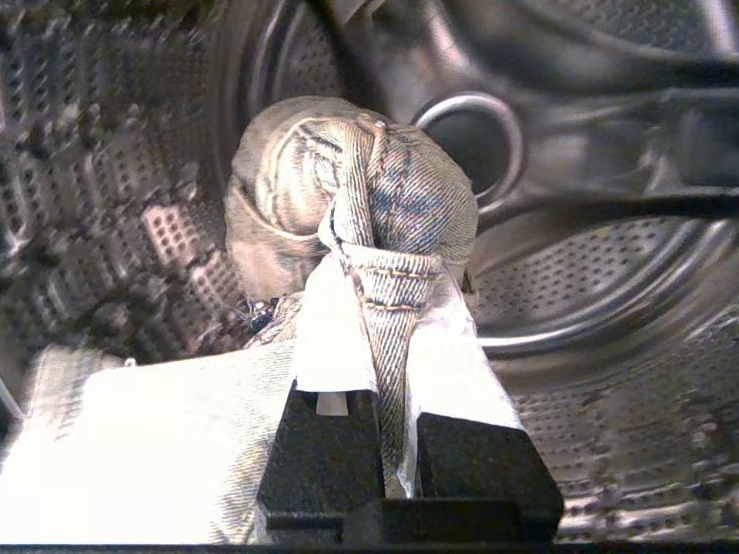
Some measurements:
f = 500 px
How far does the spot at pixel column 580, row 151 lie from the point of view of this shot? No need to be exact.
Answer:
Approx. 49 centimeters
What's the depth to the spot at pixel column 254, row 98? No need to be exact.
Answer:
Approx. 51 centimeters
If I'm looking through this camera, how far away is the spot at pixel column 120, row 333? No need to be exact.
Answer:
Approx. 36 centimeters
